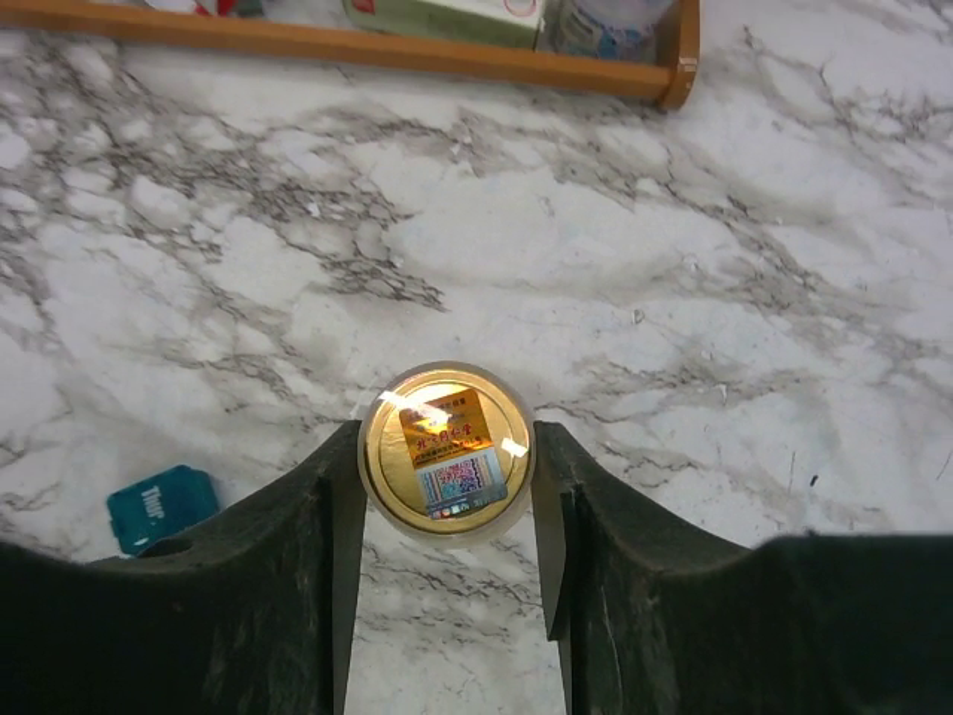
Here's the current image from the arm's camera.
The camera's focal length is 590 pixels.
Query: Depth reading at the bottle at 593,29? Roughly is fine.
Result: Around 12 in.
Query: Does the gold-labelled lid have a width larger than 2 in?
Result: Nope.
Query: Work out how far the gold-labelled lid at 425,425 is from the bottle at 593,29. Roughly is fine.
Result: Around 11 in.
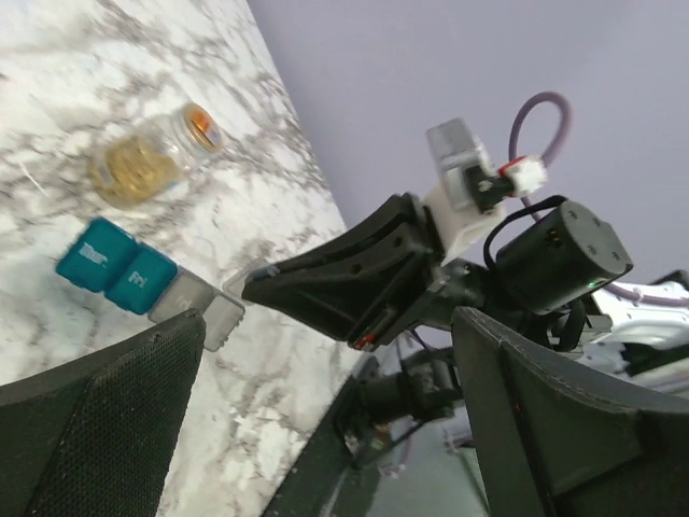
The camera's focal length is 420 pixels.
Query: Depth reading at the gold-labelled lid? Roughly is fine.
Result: Around 12 in.
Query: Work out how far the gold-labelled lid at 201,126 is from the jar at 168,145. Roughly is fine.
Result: Around 1 in.
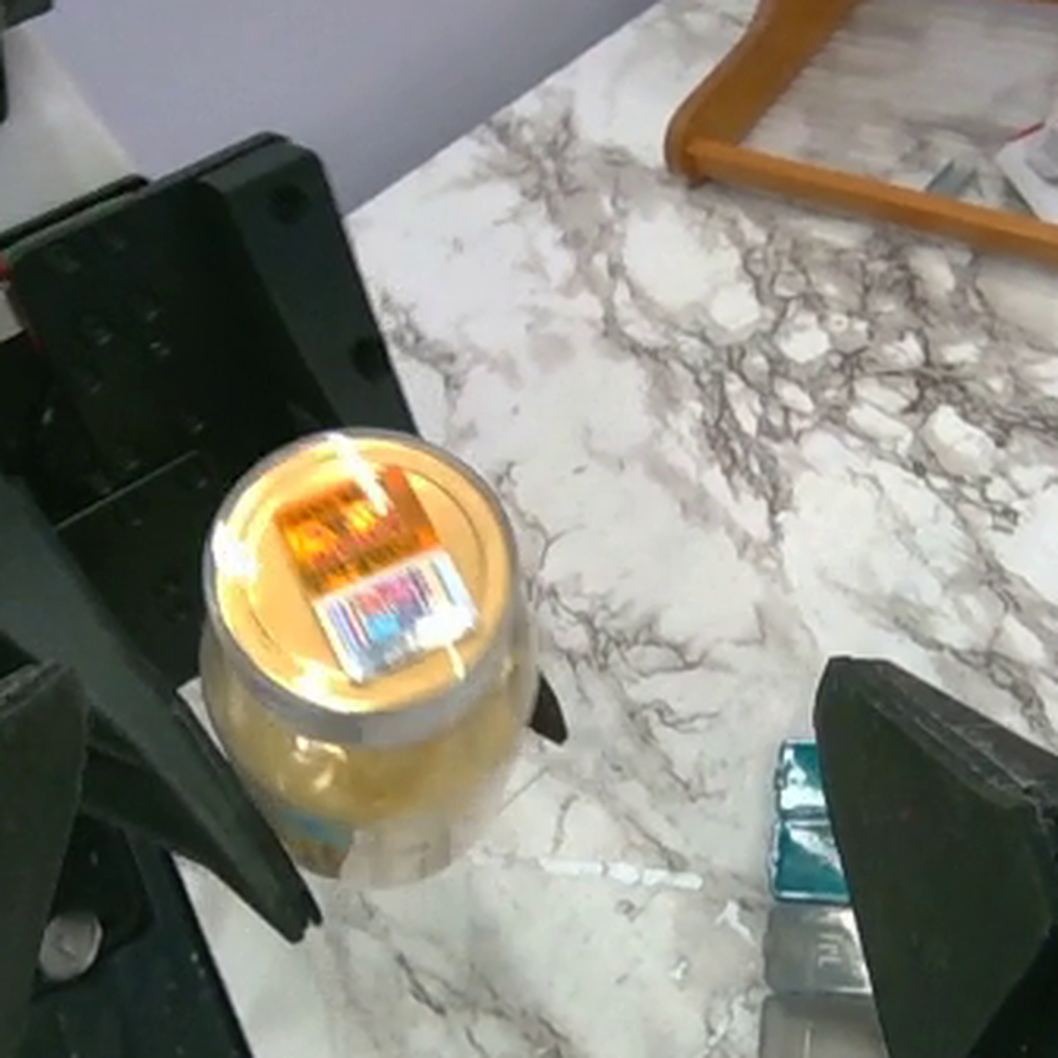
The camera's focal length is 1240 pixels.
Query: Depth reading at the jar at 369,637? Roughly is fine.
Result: Around 6 in.
